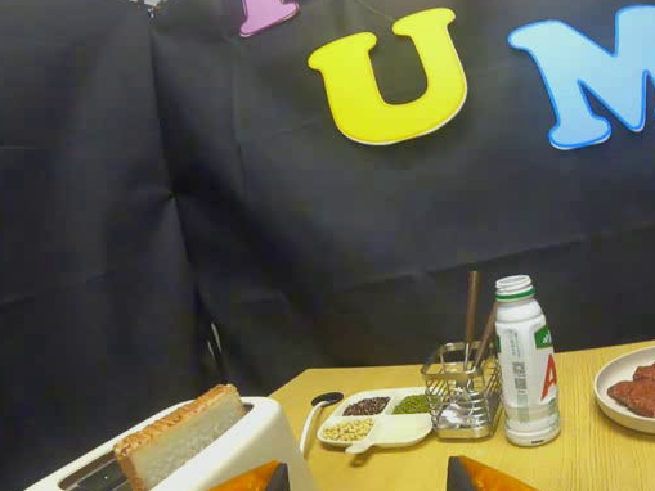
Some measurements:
Who's closer to the camera, the bottle at 528,363 or the divided condiment dish at 373,422? Reply in plain English. -> Of the bottle at 528,363 and the divided condiment dish at 373,422, the shallower in depth is the bottle.
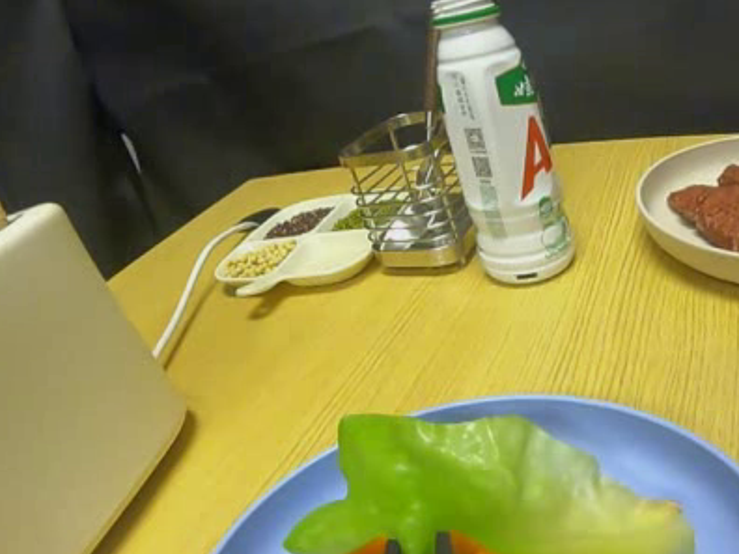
Who's closer to the camera, point 288,84 or the light green lettuce leaf at 508,500? Reply in plain English. -> Of point 288,84 and the light green lettuce leaf at 508,500, the shallower in depth is the light green lettuce leaf at 508,500.
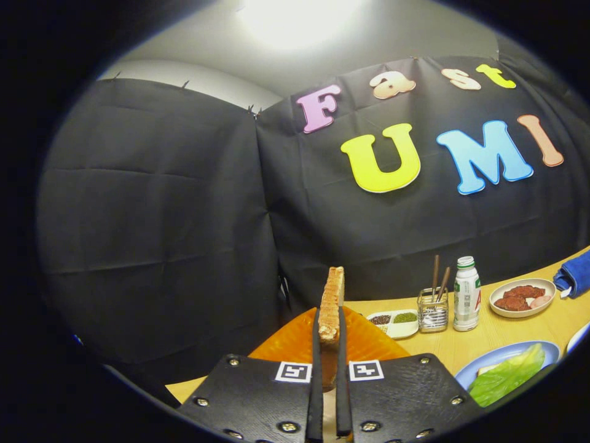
Who's closer to the camera, point 205,328 or point 345,318? Reply in plain English. -> Of point 205,328 and point 345,318, the shallower in depth is point 345,318.
